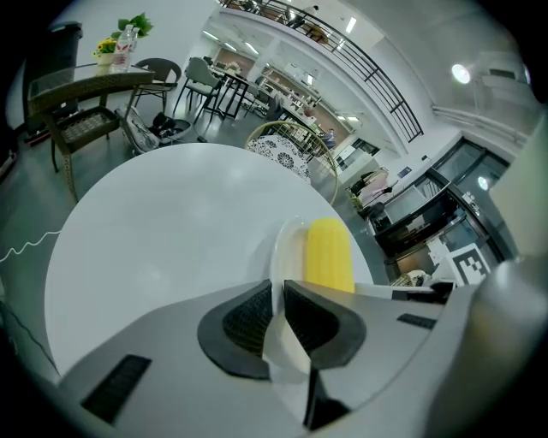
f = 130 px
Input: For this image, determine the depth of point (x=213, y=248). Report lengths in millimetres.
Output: 115 mm
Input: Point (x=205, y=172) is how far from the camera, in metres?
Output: 0.153 m
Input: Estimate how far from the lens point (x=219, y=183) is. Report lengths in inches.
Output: 6.2 in
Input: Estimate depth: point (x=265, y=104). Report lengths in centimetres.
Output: 267.7 cm
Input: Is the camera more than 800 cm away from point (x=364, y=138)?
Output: no
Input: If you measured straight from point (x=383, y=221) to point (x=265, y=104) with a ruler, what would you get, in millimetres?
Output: 4615 mm
